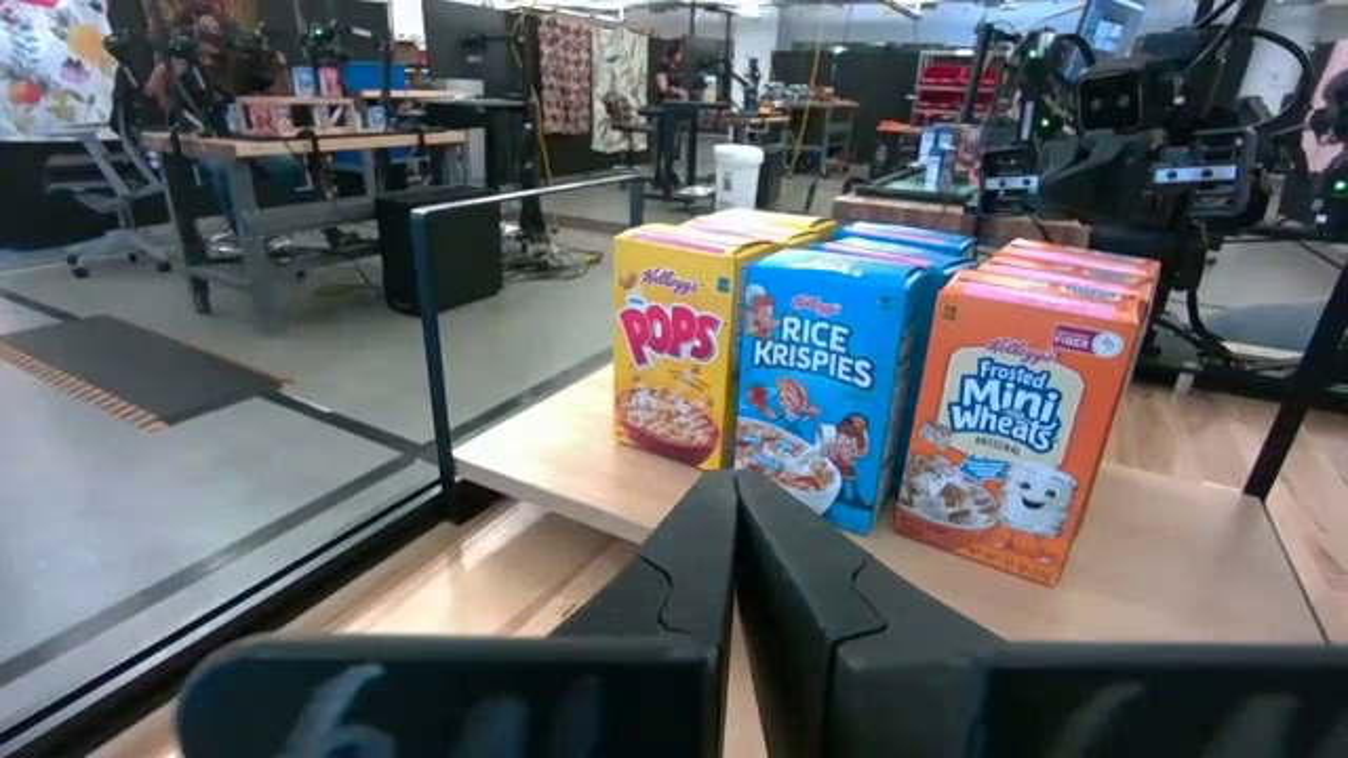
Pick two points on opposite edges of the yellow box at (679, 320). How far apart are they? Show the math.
True size ≈ 12.5 cm
Opposite edges: (650, 449), (700, 230)
Size in the image = √((700 - 650)² + (449 - 230)²) = 225 px
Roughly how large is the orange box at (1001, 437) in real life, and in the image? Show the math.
True size ≈ 12.3 cm
Opposite edges: (964, 554), (1050, 285)
Size in the image = √((1050 - 964)² + (554 - 285)²) = 282 px
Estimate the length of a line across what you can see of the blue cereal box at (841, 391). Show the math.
True size ≈ 7.4 cm
Opposite edges: (740, 375), (902, 401)
Size in the image = √((902 - 740)² + (401 - 375)²) = 164 px
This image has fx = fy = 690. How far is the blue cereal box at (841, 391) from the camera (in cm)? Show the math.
Distance = focal length × true size / size in the image = 690 × 7.4 / 164 = 31.1 cm
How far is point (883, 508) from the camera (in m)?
0.334
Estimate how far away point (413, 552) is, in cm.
37.1
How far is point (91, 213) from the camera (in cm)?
367.2
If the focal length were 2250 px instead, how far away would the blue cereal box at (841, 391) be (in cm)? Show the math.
Distance = focal length × true size / size in the image = 2250 × 7.4 / 164 = 101.5 cm
